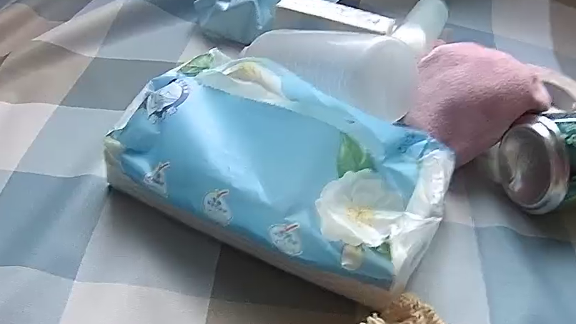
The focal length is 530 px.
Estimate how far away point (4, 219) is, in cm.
22.0
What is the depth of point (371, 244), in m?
0.20
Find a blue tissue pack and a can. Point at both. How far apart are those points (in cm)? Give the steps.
Blue tissue pack: pixel (234, 146), depth: about 21.0 cm
Can: pixel (555, 159), depth: about 25.7 cm
Offset across the image: about 15.2 cm
Depth offset = 25.7 - 21.0 = 4.7 cm
Total distance = sqrt(offset across the image^2 + depth offset^2) = sqrt(15.2^2 + 4.7^2) = 15.9 cm
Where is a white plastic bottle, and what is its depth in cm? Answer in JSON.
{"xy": [369, 72], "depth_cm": 23.7}
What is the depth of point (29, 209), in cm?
22.8
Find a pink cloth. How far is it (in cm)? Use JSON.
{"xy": [472, 91], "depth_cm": 27.4}
